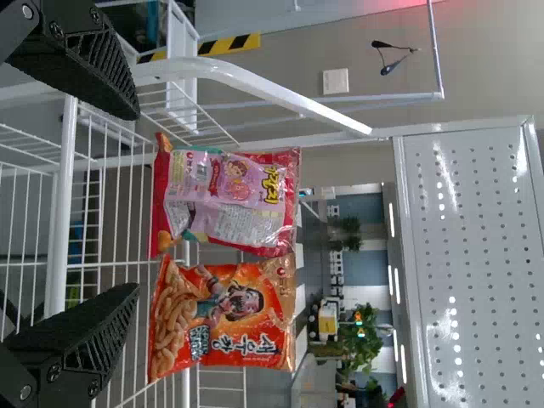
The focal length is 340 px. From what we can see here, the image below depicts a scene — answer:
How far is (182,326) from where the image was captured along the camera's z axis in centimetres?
43.5

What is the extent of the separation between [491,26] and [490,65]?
0.18 m

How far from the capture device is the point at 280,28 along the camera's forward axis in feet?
5.64

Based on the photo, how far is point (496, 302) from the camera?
0.45 metres

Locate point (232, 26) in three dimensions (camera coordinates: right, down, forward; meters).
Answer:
(-0.202, -0.903, 1.720)

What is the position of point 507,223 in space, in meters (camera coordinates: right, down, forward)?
(0.325, 0.031, 0.455)

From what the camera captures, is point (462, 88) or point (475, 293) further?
point (462, 88)

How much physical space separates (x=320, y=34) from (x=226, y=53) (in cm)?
49.5

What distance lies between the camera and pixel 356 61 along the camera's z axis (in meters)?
1.58

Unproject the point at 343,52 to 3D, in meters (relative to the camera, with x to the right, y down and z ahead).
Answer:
(0.351, -0.720, 1.610)

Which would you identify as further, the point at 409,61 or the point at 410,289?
the point at 409,61

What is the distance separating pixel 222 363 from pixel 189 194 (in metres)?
0.24

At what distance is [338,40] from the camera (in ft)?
5.34

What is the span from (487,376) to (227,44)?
1.79 meters

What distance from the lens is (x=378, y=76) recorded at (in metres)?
1.54

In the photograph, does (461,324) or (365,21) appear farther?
(365,21)

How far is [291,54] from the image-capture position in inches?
66.43

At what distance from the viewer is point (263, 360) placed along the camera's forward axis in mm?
467

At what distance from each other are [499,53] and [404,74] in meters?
0.39

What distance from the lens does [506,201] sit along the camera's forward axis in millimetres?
459

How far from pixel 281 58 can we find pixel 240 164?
4.550ft
